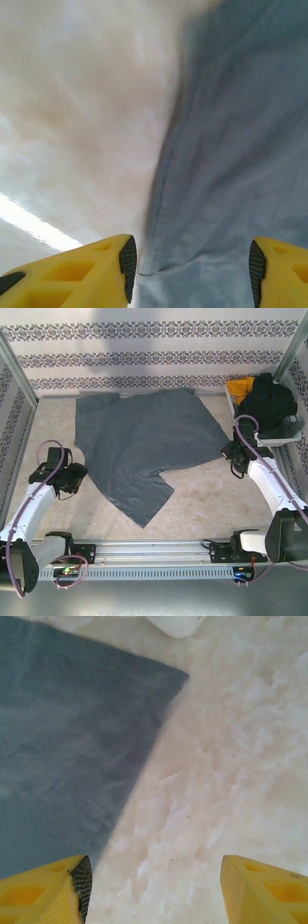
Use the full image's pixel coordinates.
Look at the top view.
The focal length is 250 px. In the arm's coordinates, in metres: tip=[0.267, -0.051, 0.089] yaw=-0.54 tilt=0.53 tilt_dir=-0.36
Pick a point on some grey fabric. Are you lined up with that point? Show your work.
Grey fabric: at (278, 128)
Spot straight below the gripper: (129, 171)
Gap right in the picture ~ 0.124 m
Gap up in the picture ~ 0.013 m
Picture right, in the arm's axes = (cos(yaw), sin(yaw)) = (cos(-0.54), sin(-0.54)) = (0.858, -0.514)
Picture up, in the arm's axes = (-sin(yaw), cos(yaw)) = (0.514, 0.858)
Move = gap right * picture right + gap up * picture up = 0.124 * (0.858, -0.514) + 0.013 * (0.514, 0.858) = (0.113, -0.053) m
Goal = tip + move = (0.267, -0.051) + (0.113, -0.053) = (0.380, -0.104) m
Length of the move = sqrt(0.113**2 + (-0.053)**2) = 0.125 m
Lined up (within 0.02 m)? 0.125 >= 0.02, so no
